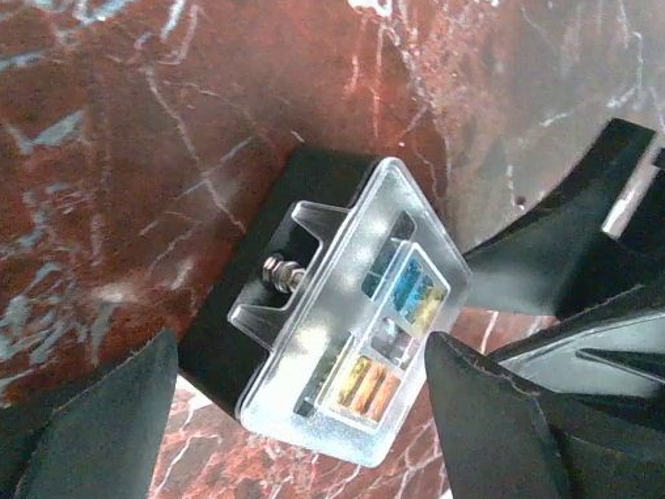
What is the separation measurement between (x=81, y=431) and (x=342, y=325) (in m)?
0.078

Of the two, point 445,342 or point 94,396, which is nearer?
point 94,396

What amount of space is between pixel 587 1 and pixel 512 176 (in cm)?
10.8

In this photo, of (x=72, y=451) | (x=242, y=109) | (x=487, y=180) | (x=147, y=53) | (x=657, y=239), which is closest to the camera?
(x=72, y=451)

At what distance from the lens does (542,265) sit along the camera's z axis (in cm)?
25.2

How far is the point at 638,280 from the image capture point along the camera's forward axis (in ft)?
0.756

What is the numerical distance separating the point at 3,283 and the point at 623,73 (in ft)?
1.319

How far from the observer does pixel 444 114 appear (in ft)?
0.731

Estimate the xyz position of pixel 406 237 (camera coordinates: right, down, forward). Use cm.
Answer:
(2.3, -0.3, 16.0)

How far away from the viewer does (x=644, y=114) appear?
0.433m

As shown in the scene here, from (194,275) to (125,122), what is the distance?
4.7 cm

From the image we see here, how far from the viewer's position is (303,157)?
6.24 inches

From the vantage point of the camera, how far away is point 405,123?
0.669 ft

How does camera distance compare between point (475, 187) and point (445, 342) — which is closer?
point (445, 342)

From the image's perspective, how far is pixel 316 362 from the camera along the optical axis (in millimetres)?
143

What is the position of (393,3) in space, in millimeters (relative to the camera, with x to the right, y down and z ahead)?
(21, -85, 182)

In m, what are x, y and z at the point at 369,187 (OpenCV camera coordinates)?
(0.010, -0.016, 0.141)

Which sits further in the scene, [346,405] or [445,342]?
[346,405]

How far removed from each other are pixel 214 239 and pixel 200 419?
61 millimetres

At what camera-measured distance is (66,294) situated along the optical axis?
0.121 m

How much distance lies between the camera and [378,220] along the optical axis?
0.147m

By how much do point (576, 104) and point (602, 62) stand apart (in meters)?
0.039

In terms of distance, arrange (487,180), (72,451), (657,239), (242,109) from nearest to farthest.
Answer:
(72,451), (242,109), (657,239), (487,180)
